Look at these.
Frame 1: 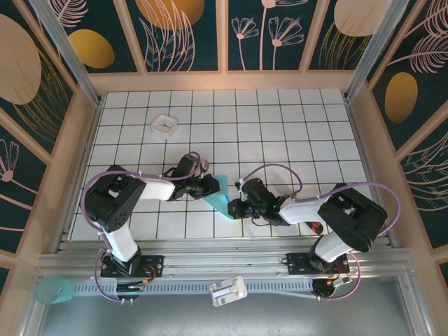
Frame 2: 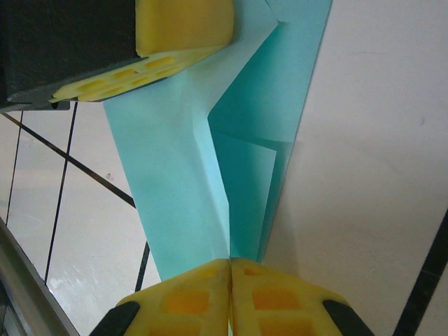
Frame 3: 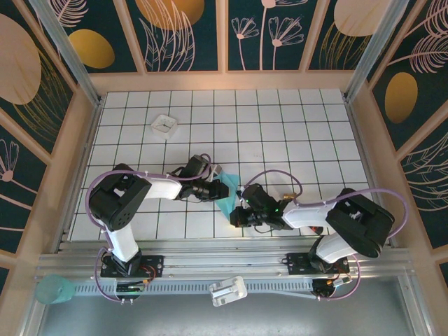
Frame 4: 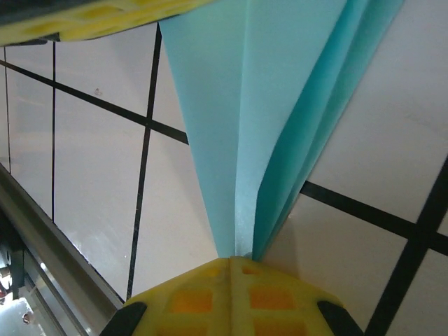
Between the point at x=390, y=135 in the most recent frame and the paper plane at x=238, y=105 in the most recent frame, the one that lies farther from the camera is the paper plane at x=238, y=105 in the most recent frame.
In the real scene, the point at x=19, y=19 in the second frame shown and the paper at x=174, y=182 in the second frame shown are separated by 0.075 meters, point to point.
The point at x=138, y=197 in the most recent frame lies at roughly 0.128 meters from the camera.
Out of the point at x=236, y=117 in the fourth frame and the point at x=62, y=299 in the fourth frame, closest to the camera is the point at x=236, y=117 in the fourth frame.
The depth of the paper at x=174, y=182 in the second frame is 0.122 meters.
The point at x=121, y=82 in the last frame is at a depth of 0.125 meters.
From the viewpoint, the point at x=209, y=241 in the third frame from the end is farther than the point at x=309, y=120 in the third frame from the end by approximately 0.023 meters.
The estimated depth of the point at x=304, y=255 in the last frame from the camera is 0.079 meters.
